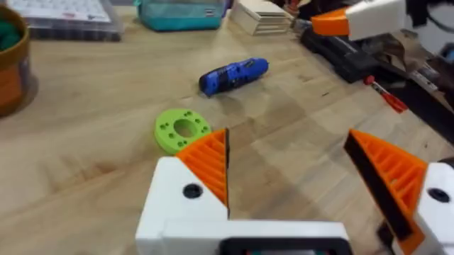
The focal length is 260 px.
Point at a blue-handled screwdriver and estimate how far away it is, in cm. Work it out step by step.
Position in the image: (234, 75)
Endpoints: (229, 63), (238, 87)
Size in pixels = sqrt((238 - 229)**2 + (87 - 63)**2) = 26 px
Actual size ~ 5.2 cm
Distance = focal length * actual size / size in pixels = 260 * 5.2 / 26 = 52.0 cm
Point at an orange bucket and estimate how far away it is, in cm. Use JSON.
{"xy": [10, 64], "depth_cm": 27.9}
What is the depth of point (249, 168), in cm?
42.5
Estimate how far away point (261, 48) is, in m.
0.74
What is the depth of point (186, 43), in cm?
60.6
